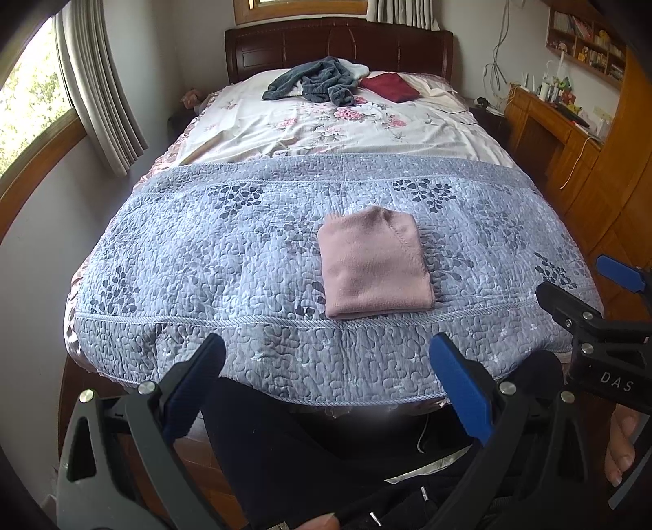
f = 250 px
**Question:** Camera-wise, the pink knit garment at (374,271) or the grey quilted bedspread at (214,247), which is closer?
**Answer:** Looks like the pink knit garment.

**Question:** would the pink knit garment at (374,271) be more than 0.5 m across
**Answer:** no

